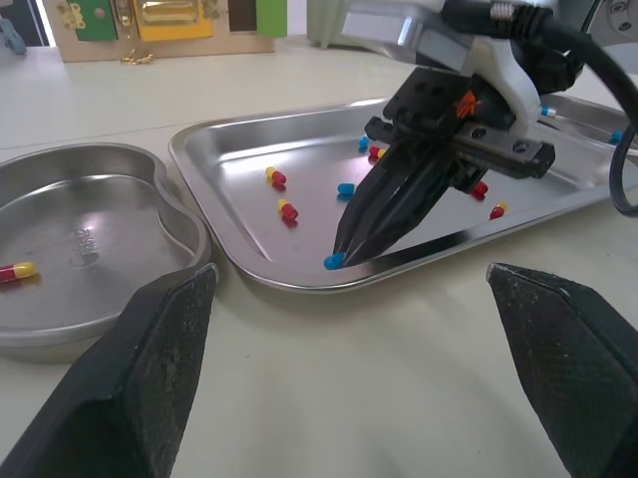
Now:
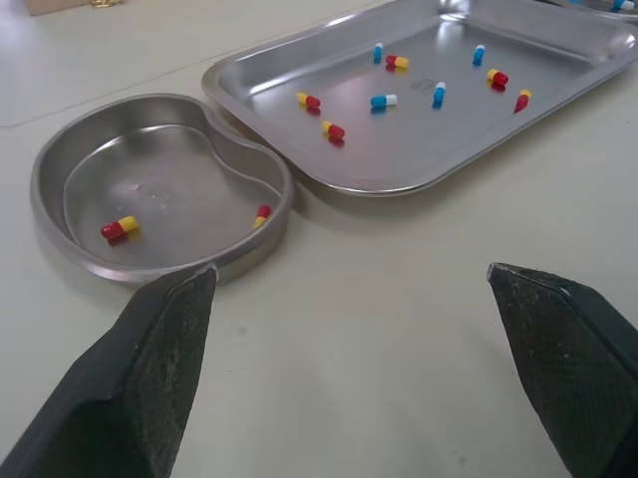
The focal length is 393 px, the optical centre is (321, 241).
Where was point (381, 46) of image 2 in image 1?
[367, 137]
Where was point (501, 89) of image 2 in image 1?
[481, 197]
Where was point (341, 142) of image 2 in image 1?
[293, 223]
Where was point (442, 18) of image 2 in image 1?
hidden
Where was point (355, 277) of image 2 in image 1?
[247, 385]
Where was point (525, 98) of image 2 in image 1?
[501, 210]
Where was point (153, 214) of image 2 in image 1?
[62, 265]
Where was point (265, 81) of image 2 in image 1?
[239, 150]
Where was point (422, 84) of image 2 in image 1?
hidden
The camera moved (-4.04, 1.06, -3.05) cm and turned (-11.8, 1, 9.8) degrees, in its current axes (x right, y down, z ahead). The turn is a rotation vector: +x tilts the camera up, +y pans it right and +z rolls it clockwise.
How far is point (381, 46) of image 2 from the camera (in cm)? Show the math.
In image 1: (367, 137)
Lens distortion: small
Without the rotation = (367, 137) rotated by (11.8, -1, -9.8) degrees = (336, 38)
Parallax in x = 336 − 381 = -45 px
Pixels from centre = 336 − 321 = 15 px
Depth = (focal length × move right − pixels from centre × move ahead) ÷ parallax = (393 × (-4.04) − 15 × (-3.05)) ÷ (-45) = (-1587.72 − (-45.75)) ÷ (-45) = -1541.97 ÷ (-45) = 34.3 cm
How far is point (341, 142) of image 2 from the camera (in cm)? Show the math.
In image 1: (293, 223)
Lens distortion: small
Without the rotation = (293, 223) rotated by (11.8, -1, -9.8) degrees = (275, 146)
Parallax in x = 275 − 341 = -66 px
Pixels from centre = 275 − 321 = -46 px
Depth = (focal length × move right − pixels from centre × move ahead) ÷ parallax = (393 × (-4.04) − (-46) × (-3.05)) ÷ (-66) = (-1587.72 − 140.3) ÷ (-66) = -1728.02 ÷ (-66) = 26.2 cm
